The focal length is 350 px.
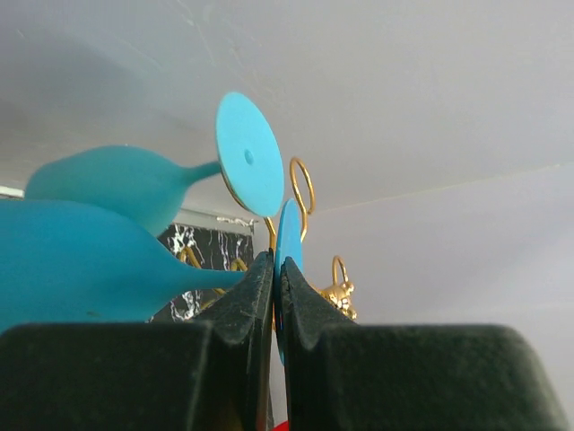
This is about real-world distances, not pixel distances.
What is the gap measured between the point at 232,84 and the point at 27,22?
14.6cm

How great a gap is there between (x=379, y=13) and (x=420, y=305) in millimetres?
579

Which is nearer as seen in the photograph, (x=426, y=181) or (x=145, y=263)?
(x=145, y=263)

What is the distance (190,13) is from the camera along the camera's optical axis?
223 millimetres

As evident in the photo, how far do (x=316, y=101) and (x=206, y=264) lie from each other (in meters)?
0.393

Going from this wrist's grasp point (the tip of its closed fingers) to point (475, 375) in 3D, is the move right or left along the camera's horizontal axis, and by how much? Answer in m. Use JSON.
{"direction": "right", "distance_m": 0.019}

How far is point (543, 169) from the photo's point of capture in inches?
25.57

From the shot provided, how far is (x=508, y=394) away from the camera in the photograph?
0.098 feet

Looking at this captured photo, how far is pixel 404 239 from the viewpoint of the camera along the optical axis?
0.729 meters

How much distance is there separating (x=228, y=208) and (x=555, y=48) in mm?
539

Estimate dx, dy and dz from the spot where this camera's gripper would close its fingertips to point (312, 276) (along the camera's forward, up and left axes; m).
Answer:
(0.651, -0.113, -0.075)

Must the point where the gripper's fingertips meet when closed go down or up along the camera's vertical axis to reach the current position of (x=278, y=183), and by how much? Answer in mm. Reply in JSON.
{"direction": "up", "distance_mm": 41}

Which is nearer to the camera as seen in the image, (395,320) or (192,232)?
(192,232)

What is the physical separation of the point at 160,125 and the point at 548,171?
2.244 feet

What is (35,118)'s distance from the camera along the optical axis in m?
0.290

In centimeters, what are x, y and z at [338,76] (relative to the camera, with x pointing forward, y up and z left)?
(32.0, 12.9, -5.3)

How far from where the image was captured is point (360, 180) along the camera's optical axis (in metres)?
0.636

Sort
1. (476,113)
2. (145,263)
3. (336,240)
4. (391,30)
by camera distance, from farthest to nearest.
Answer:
1. (336,240)
2. (476,113)
3. (391,30)
4. (145,263)

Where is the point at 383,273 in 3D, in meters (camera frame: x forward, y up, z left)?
(0.733, -0.116, -0.215)

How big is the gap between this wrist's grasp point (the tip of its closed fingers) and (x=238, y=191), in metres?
0.051

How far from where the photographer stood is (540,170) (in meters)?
0.650

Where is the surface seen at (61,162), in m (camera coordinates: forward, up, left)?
(0.245, 0.039, 0.154)

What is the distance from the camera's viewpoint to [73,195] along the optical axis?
0.220 metres

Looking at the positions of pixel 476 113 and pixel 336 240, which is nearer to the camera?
pixel 476 113

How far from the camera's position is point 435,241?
2.305ft

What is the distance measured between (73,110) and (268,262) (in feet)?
0.844

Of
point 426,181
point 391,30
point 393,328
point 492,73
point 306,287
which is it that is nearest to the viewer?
point 393,328
